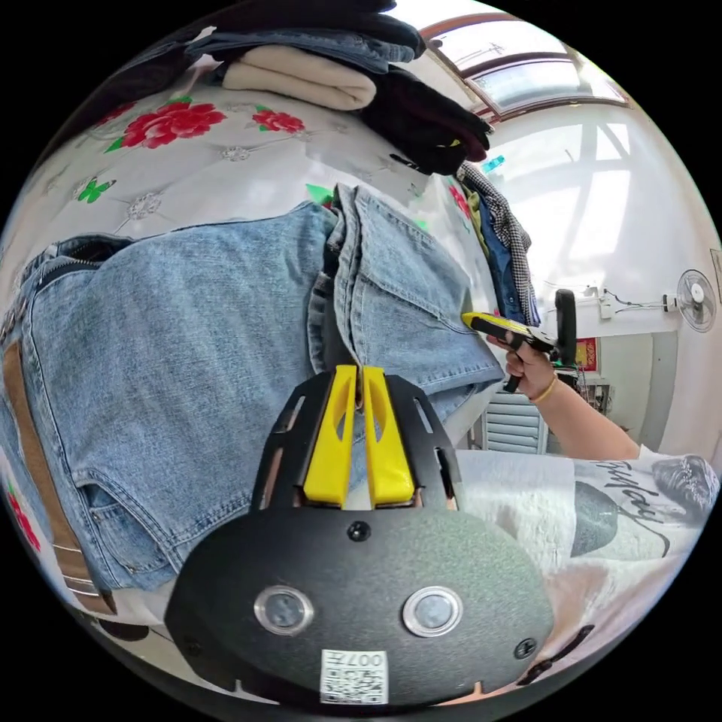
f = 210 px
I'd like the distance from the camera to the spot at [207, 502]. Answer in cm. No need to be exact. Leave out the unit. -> 10
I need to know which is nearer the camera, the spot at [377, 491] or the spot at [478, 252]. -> spot at [377, 491]
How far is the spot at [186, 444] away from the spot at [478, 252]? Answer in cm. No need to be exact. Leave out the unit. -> 74
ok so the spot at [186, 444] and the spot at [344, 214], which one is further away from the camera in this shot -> spot at [344, 214]
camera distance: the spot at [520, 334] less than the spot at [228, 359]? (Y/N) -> N.
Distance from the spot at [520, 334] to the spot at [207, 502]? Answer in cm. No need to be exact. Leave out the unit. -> 38
